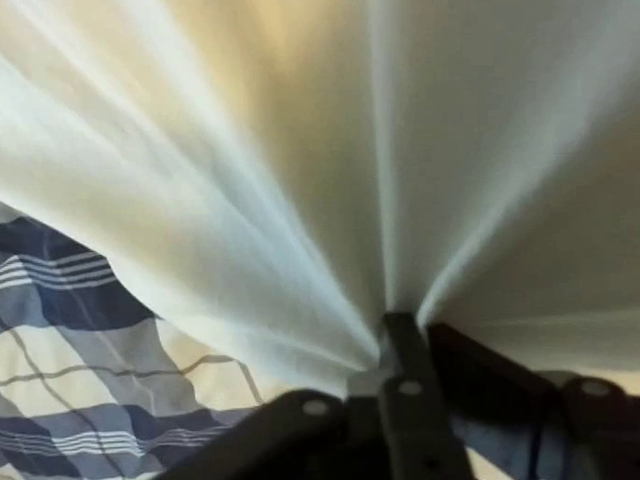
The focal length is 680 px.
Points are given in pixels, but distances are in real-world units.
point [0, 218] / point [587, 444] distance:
61.0 cm.
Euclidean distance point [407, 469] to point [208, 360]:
61.6 cm.
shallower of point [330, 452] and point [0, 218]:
Point [330, 452].
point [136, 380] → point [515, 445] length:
69.7 cm.
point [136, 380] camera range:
75.2 cm.
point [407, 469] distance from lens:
9.6 cm.
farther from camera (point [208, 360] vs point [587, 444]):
Point [208, 360].
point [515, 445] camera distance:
10.8 cm.
